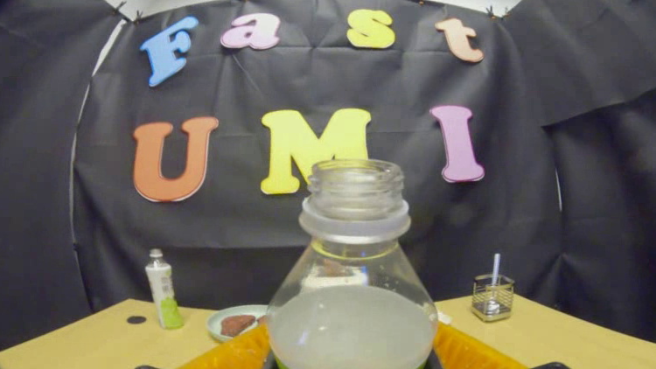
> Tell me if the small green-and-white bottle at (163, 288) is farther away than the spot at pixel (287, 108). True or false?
false
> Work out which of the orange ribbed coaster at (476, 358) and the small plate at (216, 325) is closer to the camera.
the orange ribbed coaster
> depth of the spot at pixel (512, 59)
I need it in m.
~0.998 m
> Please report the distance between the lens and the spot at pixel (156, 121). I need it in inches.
~32.6 in
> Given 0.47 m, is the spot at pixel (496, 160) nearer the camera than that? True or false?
false
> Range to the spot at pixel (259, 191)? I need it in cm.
~81.3 cm
